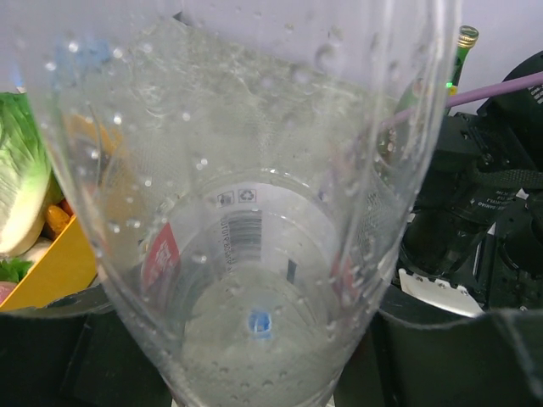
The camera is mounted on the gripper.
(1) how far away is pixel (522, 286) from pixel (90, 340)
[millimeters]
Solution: ~505 millimeters
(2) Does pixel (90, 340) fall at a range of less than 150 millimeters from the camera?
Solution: Yes
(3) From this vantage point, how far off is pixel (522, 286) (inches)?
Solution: ~16.3 inches
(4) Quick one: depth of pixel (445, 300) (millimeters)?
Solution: ~270 millimeters
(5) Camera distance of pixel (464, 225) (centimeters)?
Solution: ~25.9 centimeters
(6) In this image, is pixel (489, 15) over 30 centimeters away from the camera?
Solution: Yes
